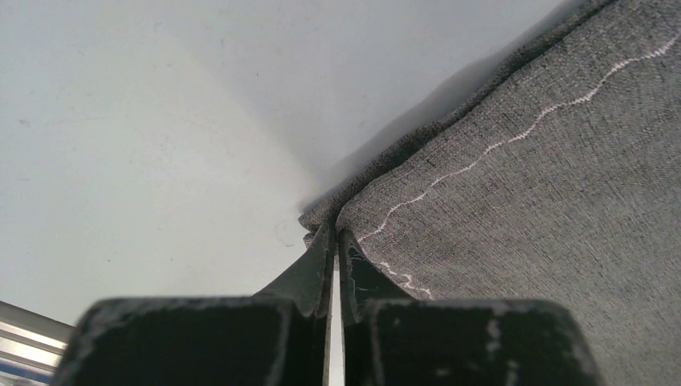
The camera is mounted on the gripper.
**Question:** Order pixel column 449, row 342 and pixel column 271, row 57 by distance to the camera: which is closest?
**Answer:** pixel column 449, row 342

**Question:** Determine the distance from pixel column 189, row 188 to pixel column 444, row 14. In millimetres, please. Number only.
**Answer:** 118

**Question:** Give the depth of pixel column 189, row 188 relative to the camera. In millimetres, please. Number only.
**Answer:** 147

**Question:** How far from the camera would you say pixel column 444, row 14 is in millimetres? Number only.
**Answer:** 106

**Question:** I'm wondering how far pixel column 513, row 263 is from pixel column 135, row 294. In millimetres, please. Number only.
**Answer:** 208

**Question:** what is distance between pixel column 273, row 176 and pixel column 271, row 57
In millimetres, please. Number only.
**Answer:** 49

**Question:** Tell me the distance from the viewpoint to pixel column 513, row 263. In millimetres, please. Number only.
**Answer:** 176

